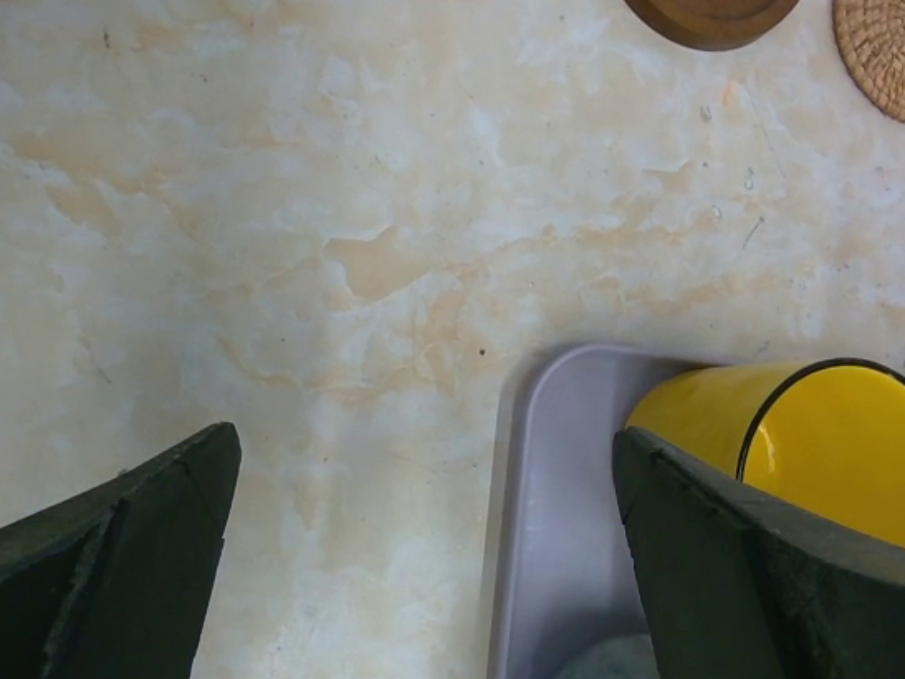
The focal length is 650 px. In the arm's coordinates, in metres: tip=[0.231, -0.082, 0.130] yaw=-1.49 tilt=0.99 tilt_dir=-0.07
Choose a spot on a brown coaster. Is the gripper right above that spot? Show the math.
Brown coaster: pixel (705, 4)
Spot straight below the gripper: (366, 437)
Error right in the image ≈ 0.156 m
Error up in the image ≈ 0.199 m
Image right, in the arm's axes = (cos(yaw), sin(yaw)) = (cos(-1.49), sin(-1.49)) = (0.081, -0.997)
Image up, in the arm's axes = (-sin(yaw), cos(yaw)) = (0.997, 0.081)
Move = error right · image right + error up · image up = 0.156 · (0.081, -0.997) + 0.199 · (0.997, 0.081) = (0.211, -0.139) m
Goal = tip + move = (0.231, -0.082) + (0.211, -0.139) = (0.442, -0.221) m
Length of the move = √(0.211² + (-0.139)²) = 0.253 m
Lined up (within 0.02 m)? 0.253 ≥ 0.02, so no
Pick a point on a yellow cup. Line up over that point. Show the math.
Yellow cup: pixel (837, 438)
Spot straight below the gripper: (366, 437)
Error right in the image ≈ 0.179 m
Error up in the image ≈ -0.001 m
Image right, in the arm's axes = (cos(yaw), sin(yaw)) = (cos(-1.49), sin(-1.49)) = (0.081, -0.997)
Image up, in the arm's axes = (-sin(yaw), cos(yaw)) = (0.997, 0.081)
Move = error right · image right + error up · image up = 0.179 · (0.081, -0.997) + (-0.001) · (0.997, 0.081) = (0.014, -0.179) m
Goal = tip + move = (0.231, -0.082) + (0.014, -0.179) = (0.245, -0.261) m
Length of the move = √(0.014² + (-0.179)²) = 0.180 m
Lined up already (within 0.02 m)? 0.180 ≥ 0.02, so no
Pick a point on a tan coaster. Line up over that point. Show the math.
Tan coaster: pixel (885, 2)
Spot straight below the gripper: (366, 437)
Error right in the image ≈ 0.263 m
Error up in the image ≈ 0.217 m
Image right, in the arm's axes = (cos(yaw), sin(yaw)) = (cos(-1.49), sin(-1.49)) = (0.081, -0.997)
Image up, in the arm's axes = (-sin(yaw), cos(yaw)) = (0.997, 0.081)
Move = error right · image right + error up · image up = 0.263 · (0.081, -0.997) + 0.217 · (0.997, 0.081) = (0.238, -0.245) m
Goal = tip + move = (0.231, -0.082) + (0.238, -0.245) = (0.469, -0.327) m
Length of the move = √(0.238² + (-0.245)²) = 0.342 m
Lined up already (within 0.02 m)? 0.342 ≥ 0.02, so no
